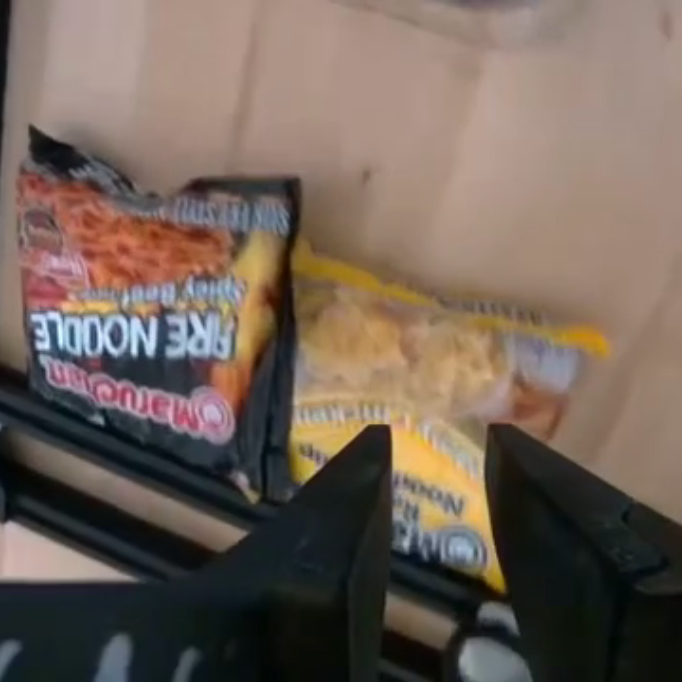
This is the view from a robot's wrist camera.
[request] How far is it, along the gripper's heading, from the fingertips to the yellow packet located at [425, 362]? Report lengths in centimeters. Reply in plain English.
[reply] The approach-axis offset between the TCP and the yellow packet located at [425, 362] is 10.9 centimetres.
[request] Robot, how far forward along the gripper's pointing direction is the dark orange-printed packet located at [152, 271] from your fingertips? Report lengths in centimeters. Reply in plain English.
[reply] The fingertips would come level with the dark orange-printed packet located at [152, 271] after a forward move of 13.4 centimetres.
[request] Camera view: the dark orange-printed packet located at [152, 271] left or right of the gripper? Reply in plain English.
[reply] The dark orange-printed packet located at [152, 271] is positioned to the gripper's left.
[request] Where does the dark orange-printed packet located at [152, 271] lie vertically with respect to the gripper's line of approach, according to the wrist camera? Report lengths in centimeters. Reply in plain English.
[reply] In the gripper frame, the vertical correction needed to align with the dark orange-printed packet located at [152, 271] is 0.2 centimetres up.
